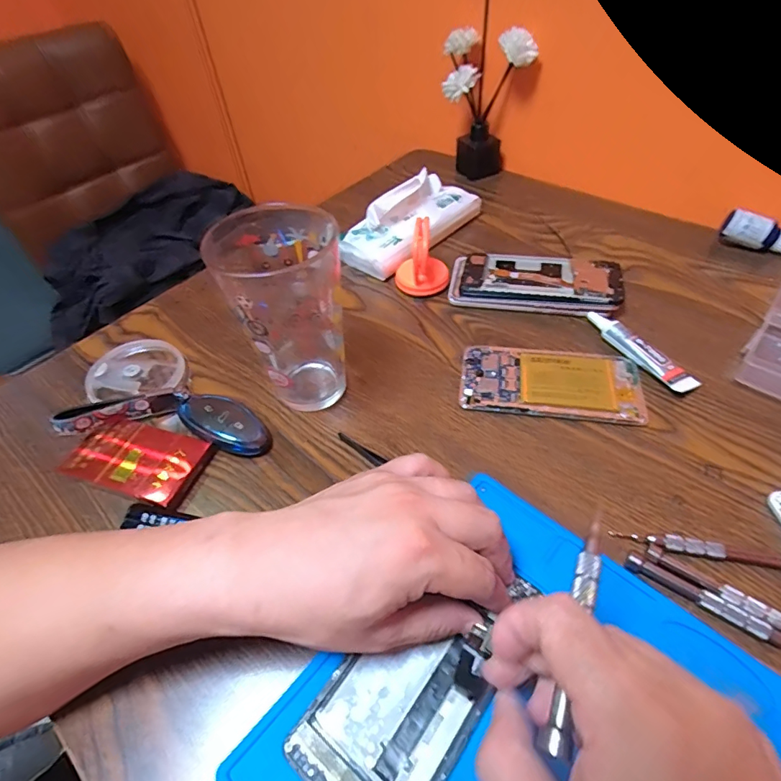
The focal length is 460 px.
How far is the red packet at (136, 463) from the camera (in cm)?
35.4
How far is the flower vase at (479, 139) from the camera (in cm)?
59.2
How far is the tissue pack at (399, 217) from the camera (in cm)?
52.2
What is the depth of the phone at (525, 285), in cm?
46.1
